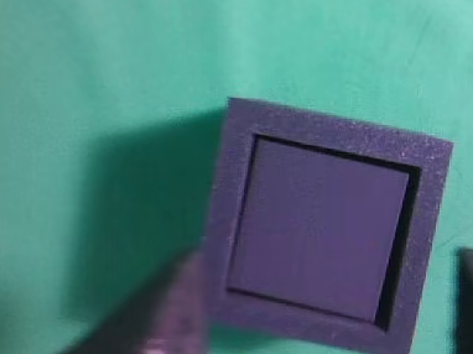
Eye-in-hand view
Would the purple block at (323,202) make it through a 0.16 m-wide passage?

Yes.

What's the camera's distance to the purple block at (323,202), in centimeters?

22.7 cm.

